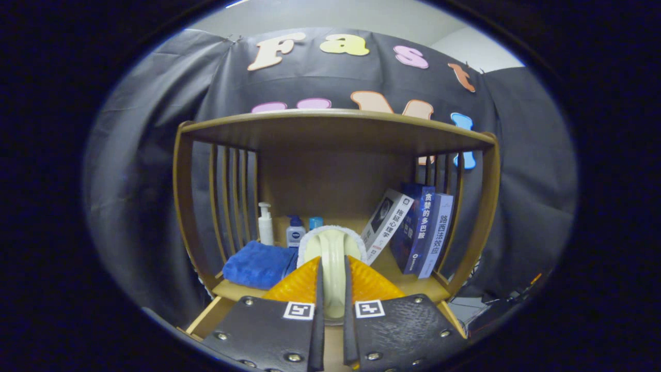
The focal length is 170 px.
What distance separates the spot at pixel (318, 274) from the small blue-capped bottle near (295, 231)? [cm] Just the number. 38.3
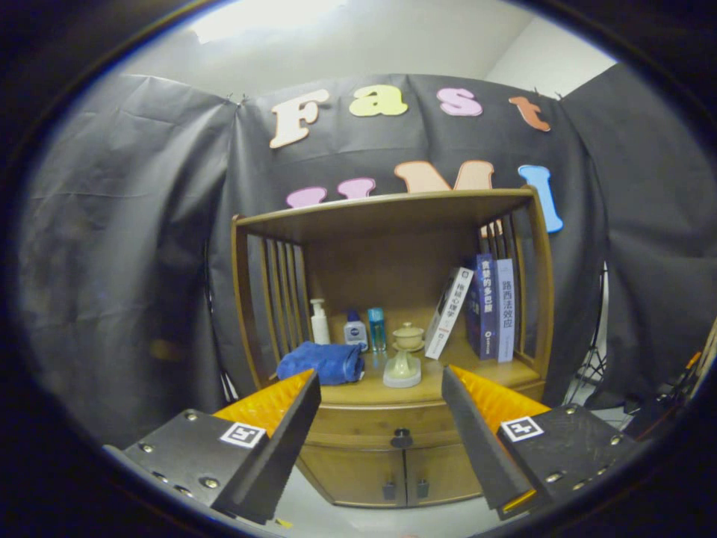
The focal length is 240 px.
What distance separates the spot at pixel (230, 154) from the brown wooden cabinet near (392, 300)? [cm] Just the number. 90.5
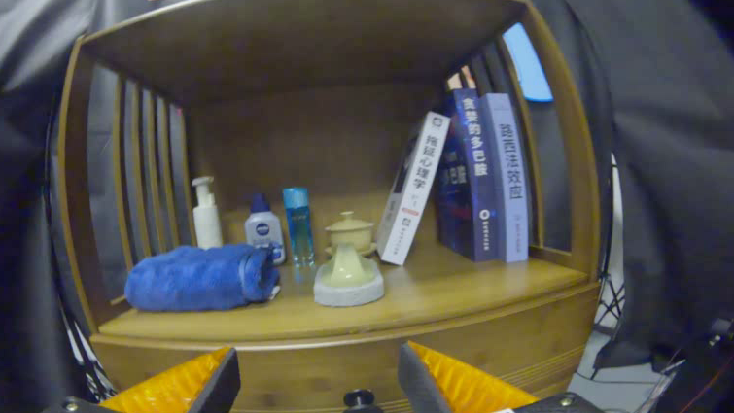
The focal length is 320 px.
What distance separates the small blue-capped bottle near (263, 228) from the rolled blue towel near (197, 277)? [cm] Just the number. 21.6
